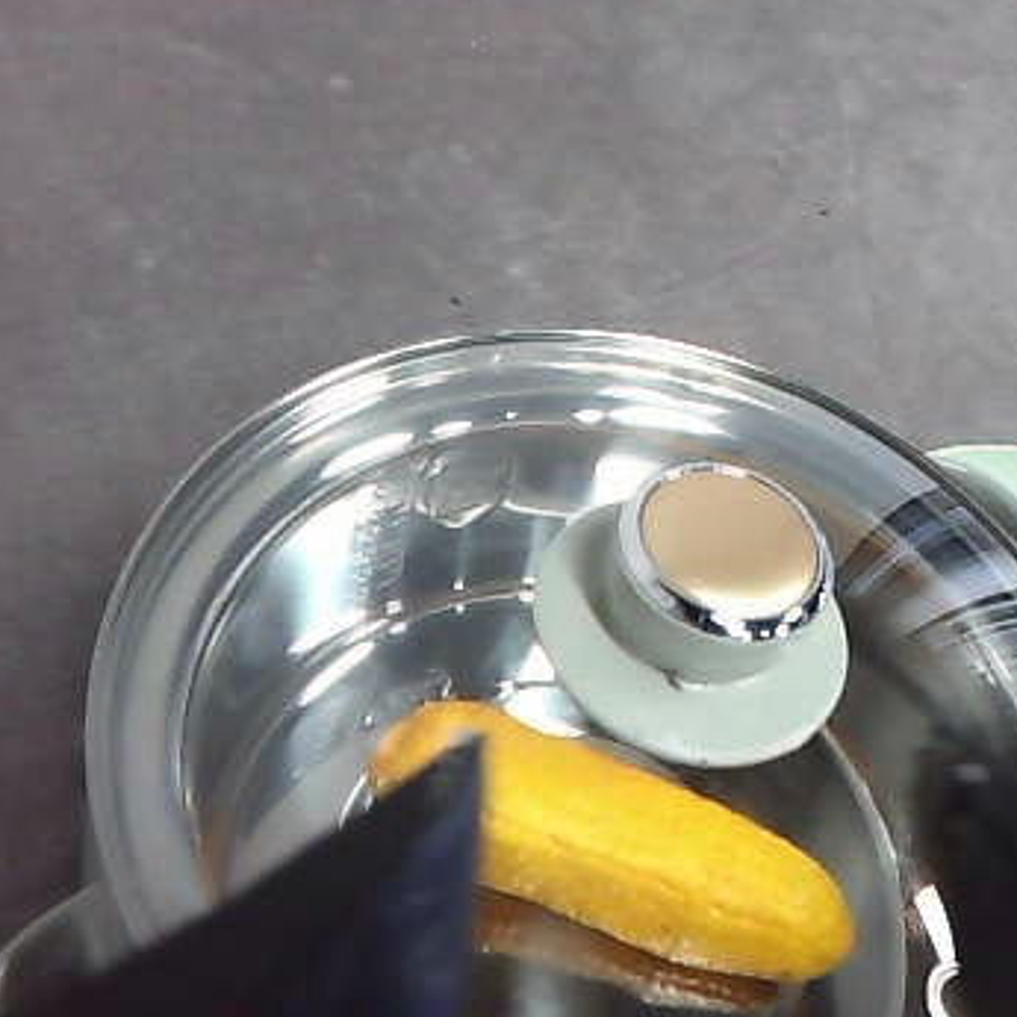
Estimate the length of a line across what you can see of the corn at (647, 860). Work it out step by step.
True size ≈ 12.4 cm
Endpoints: (379, 751), (851, 943)
Apparent size = √((851 - 379)² + (943 - 751)²) = 510 px
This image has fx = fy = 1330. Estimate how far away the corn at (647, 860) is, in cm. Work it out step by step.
Distance = focal length × true size / apparent size = 1330 × 12.4 / 510 = 32.3 cm
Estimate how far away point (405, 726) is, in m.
0.335
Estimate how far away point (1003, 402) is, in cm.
64.7
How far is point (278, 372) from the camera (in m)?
0.526
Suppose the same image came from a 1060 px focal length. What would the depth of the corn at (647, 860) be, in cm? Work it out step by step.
Distance = focal length × true size / apparent size = 1060 × 12.4 / 510 = 25.8 cm
